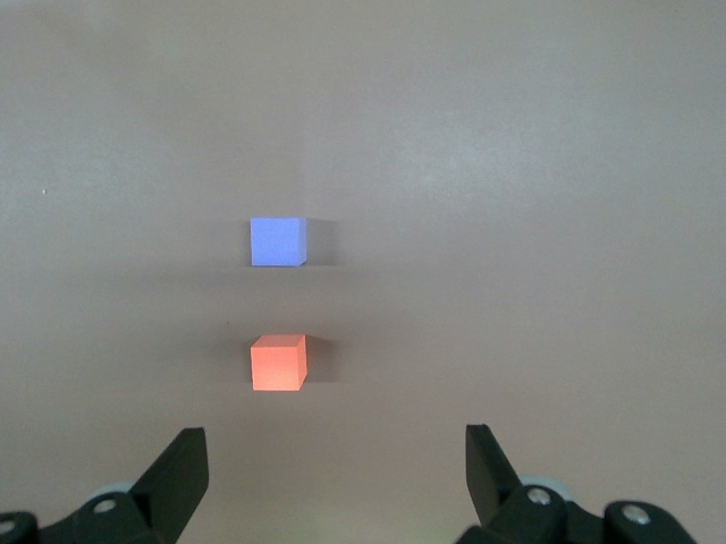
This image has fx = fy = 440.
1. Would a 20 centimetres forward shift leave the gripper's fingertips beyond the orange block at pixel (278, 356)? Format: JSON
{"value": false}
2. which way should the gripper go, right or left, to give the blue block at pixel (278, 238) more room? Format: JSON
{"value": "right"}
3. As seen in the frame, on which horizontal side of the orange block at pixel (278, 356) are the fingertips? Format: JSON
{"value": "right"}
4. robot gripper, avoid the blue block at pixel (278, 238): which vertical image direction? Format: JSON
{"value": "down"}
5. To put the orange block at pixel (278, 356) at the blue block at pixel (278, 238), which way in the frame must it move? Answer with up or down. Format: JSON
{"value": "up"}
